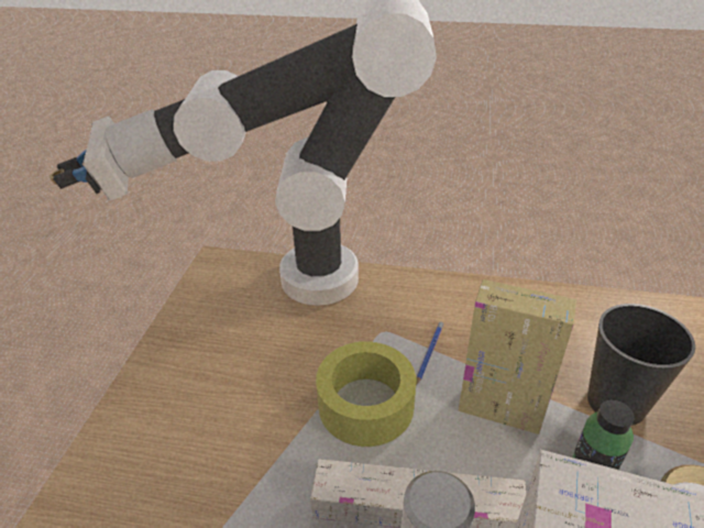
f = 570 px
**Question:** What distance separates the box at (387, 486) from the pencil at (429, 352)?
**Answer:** They're about 20.8 cm apart.

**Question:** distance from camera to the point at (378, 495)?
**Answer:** The point at (378, 495) sits about 52.8 cm away.

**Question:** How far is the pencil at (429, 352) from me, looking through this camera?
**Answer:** 70.5 cm or so.

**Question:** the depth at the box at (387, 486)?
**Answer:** The box at (387, 486) sits about 53.4 cm away.

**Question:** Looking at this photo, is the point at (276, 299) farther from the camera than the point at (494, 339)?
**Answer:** Yes.

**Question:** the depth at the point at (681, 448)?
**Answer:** 60.2 cm from the camera.

